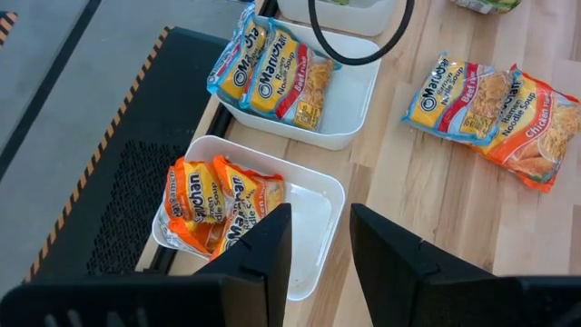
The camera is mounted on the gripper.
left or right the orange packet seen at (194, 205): Left.
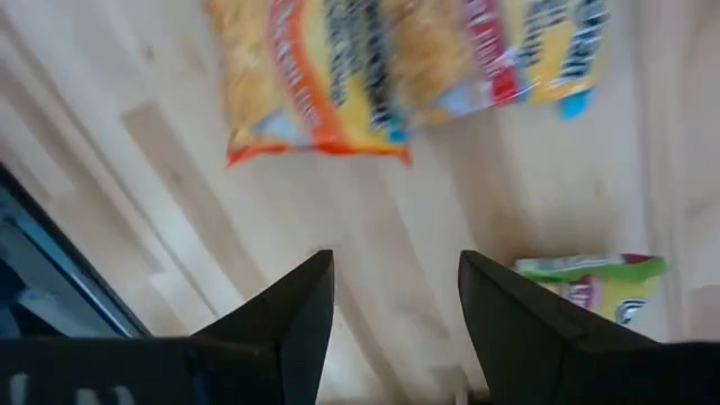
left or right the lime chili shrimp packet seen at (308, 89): Left.
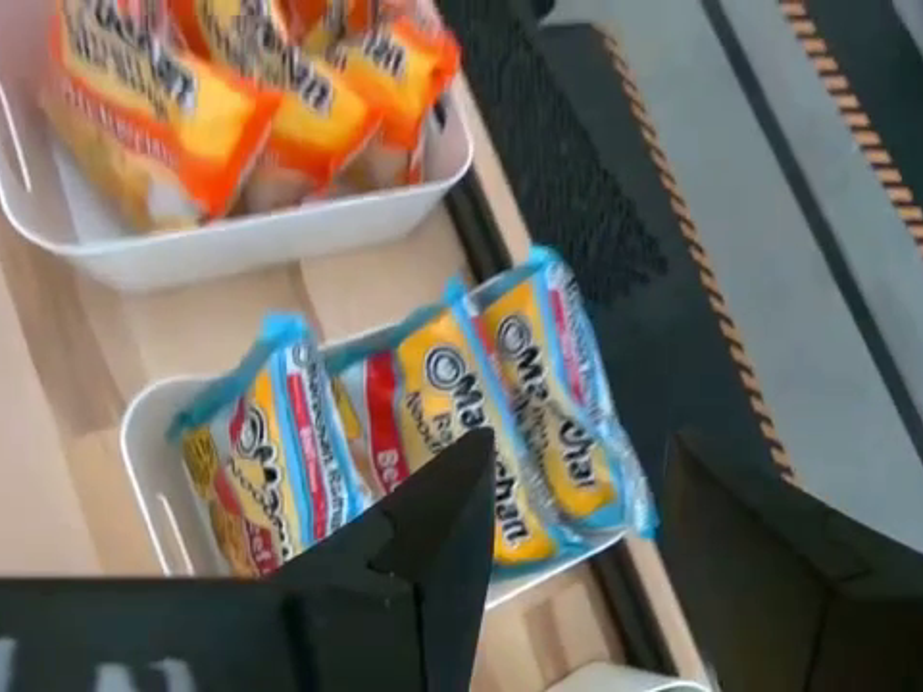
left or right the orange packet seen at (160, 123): Left.
